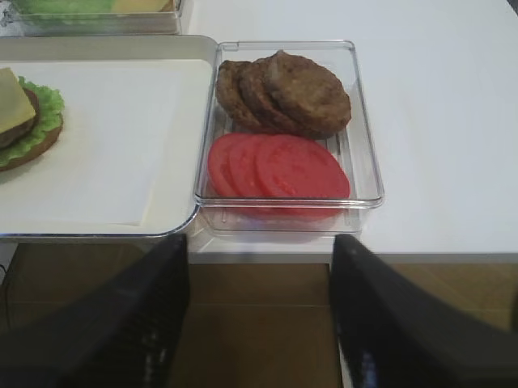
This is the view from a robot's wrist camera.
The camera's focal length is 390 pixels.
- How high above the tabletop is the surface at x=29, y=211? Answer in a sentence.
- Its height is 0.0 cm.
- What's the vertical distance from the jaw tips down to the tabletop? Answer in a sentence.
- I'd estimate 16.1 cm.
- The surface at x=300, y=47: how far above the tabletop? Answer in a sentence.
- It's 4.6 cm up.
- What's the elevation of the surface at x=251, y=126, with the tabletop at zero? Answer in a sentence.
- Its height is 3.4 cm.
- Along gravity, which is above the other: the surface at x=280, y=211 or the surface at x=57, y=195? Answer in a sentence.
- The surface at x=280, y=211 is higher.
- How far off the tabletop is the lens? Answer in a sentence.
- It's 27.4 cm up.
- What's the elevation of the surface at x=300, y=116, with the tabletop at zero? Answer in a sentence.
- It's 4.6 cm up.
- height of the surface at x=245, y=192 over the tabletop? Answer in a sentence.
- It's 3.6 cm up.
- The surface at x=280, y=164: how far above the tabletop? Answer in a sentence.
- Its height is 3.3 cm.
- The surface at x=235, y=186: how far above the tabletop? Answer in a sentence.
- Its height is 3.6 cm.
